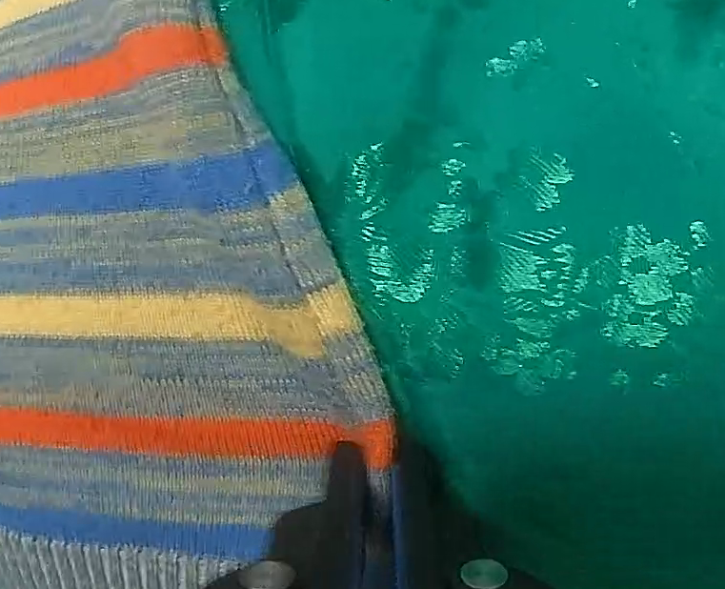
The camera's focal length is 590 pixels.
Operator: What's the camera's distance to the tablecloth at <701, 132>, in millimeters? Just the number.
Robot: 101
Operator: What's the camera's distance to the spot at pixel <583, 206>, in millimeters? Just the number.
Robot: 105
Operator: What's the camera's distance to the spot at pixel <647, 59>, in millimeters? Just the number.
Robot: 105
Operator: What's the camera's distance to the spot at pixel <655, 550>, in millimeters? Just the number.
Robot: 100
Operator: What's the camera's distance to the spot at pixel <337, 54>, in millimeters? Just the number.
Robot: 117
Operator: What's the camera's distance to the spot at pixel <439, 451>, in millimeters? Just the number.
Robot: 109
